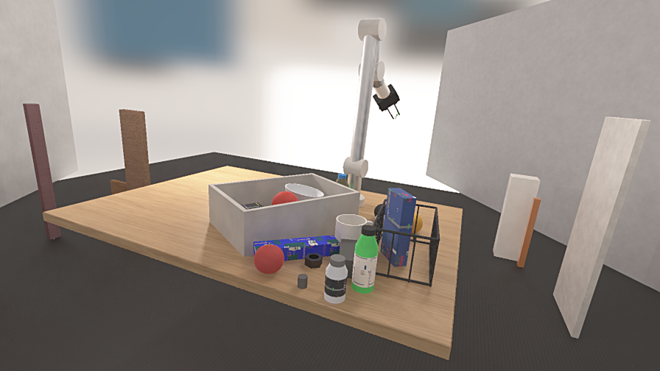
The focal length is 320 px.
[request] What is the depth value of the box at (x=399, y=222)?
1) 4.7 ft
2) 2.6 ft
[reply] 2
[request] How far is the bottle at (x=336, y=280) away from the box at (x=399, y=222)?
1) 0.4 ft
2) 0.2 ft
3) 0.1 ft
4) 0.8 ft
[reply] 4
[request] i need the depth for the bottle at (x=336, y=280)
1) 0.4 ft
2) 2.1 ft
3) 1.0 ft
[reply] 2
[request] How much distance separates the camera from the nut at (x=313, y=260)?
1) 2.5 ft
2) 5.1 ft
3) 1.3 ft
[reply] 1
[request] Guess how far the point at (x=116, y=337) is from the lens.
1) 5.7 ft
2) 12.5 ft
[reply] 1
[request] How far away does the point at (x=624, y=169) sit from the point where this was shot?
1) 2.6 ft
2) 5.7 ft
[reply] 2
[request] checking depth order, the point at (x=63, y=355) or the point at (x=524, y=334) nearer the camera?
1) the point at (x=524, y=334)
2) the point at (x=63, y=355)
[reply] 2
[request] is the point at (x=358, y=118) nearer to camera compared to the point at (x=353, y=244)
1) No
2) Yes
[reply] 1
